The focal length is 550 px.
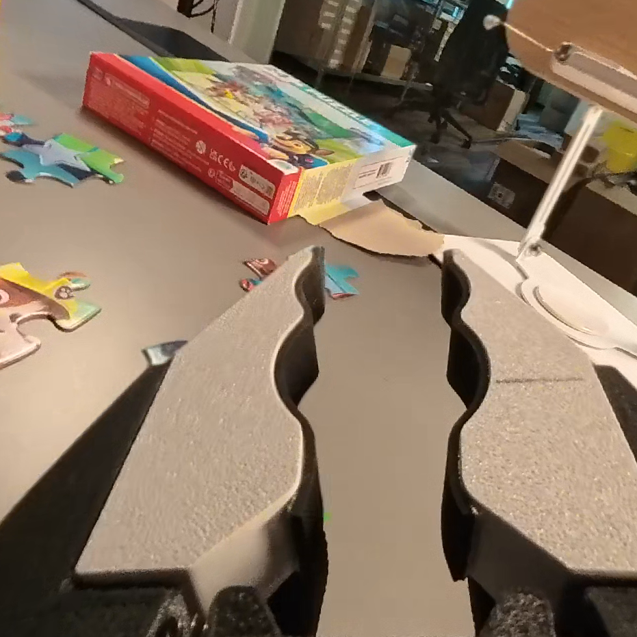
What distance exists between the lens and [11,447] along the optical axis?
0.19 meters

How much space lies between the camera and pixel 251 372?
9.5 cm

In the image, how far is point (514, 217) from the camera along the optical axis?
304.2 centimetres

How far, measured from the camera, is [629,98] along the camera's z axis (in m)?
0.33

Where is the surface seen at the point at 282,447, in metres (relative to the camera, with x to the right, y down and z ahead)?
(-0.005, 0.018, 0.081)

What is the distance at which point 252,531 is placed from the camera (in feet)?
0.23

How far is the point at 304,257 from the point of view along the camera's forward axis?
0.13 m

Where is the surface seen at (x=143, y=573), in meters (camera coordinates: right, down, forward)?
(-0.020, 0.029, 0.067)

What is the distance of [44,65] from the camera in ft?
1.54

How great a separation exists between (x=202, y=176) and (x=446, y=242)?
7.74 inches

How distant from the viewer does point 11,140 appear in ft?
1.15

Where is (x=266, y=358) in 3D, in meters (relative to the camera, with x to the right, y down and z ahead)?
(-0.008, 0.007, 0.098)

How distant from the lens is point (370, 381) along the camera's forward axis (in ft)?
0.90
